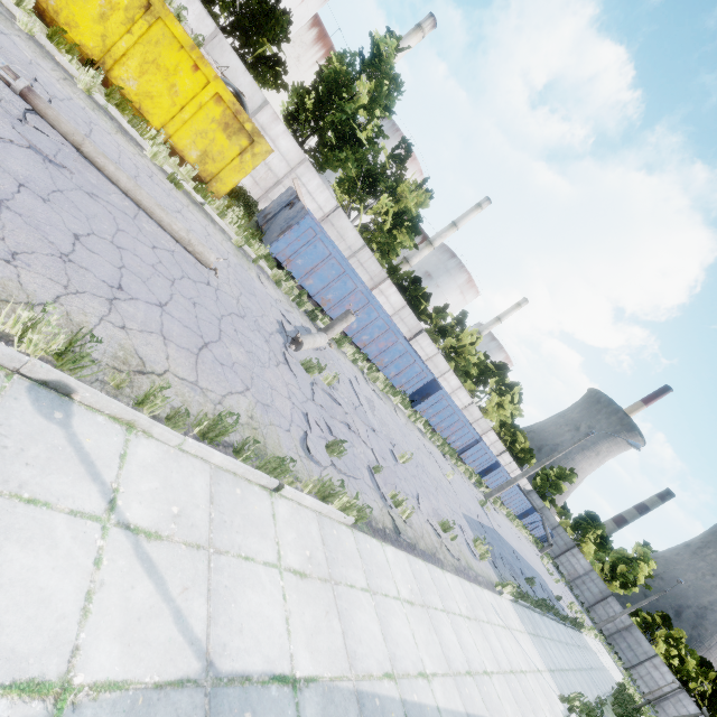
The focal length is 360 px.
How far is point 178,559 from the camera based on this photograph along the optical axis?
3.08 metres

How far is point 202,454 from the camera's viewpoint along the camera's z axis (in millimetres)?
4027

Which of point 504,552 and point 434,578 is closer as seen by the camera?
point 434,578

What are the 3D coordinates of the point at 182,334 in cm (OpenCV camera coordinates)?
(-263, -36, 534)

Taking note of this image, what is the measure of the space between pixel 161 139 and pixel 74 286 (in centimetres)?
870

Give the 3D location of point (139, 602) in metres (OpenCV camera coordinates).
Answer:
(-1.60, 1.78, 2.62)

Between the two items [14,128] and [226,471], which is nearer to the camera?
[226,471]

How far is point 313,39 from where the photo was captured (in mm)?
66875

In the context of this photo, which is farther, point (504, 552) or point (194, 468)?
point (504, 552)

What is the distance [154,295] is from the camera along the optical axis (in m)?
5.36

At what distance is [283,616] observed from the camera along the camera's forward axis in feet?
12.0

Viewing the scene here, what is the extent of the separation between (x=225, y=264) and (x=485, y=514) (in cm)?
2000

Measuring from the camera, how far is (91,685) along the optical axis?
212cm

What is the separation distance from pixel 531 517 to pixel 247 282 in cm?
4148

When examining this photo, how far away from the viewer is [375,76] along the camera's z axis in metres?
19.2

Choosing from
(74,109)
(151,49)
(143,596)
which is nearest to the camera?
(143,596)

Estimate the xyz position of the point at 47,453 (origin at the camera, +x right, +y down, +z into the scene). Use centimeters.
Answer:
(-236, 72, 272)

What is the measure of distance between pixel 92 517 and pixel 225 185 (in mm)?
11532

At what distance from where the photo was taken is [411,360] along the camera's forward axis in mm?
19500

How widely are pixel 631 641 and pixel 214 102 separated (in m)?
59.0

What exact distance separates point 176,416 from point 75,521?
165 centimetres

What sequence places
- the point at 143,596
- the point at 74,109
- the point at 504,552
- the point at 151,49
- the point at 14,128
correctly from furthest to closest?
the point at 504,552 > the point at 151,49 > the point at 74,109 > the point at 14,128 > the point at 143,596

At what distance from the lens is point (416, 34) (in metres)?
40.4
